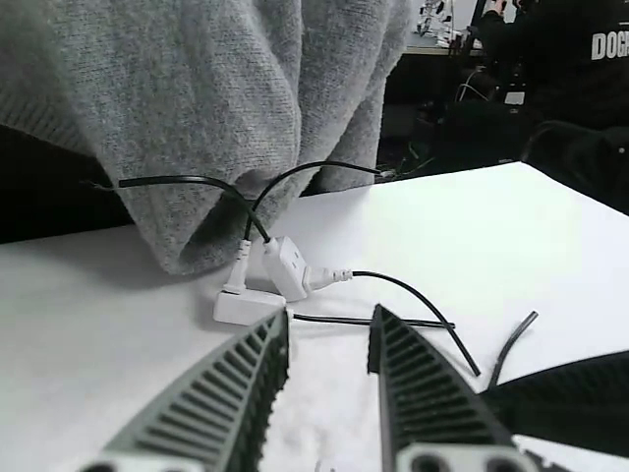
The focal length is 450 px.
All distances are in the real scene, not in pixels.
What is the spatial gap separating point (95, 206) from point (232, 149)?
170 mm

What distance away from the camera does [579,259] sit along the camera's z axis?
0.399 metres

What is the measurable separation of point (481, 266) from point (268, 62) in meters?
0.234

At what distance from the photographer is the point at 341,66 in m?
0.348

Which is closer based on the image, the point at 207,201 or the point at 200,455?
the point at 200,455

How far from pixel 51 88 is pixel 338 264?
9.34 inches

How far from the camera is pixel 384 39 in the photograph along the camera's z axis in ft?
1.243

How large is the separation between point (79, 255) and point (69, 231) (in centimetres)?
6.2

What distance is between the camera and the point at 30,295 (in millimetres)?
296

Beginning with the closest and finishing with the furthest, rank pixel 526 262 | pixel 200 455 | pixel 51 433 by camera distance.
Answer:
1. pixel 200 455
2. pixel 51 433
3. pixel 526 262

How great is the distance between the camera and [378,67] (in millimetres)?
395

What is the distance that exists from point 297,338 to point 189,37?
0.196 metres

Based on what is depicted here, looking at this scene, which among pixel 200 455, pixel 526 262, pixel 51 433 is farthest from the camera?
pixel 526 262

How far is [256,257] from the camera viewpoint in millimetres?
332

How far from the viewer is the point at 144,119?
11.20 inches

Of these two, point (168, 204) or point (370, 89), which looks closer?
point (168, 204)

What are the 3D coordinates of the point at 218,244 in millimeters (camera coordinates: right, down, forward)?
(-65, 10, 329)

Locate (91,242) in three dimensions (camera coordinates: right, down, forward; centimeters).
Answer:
(-16.5, 0.9, 34.5)

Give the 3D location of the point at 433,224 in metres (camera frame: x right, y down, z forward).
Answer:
(0.117, -0.006, 0.411)

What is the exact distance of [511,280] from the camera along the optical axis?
0.364 metres

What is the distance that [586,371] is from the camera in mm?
117

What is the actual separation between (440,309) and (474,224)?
127 mm

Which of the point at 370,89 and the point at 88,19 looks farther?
the point at 370,89
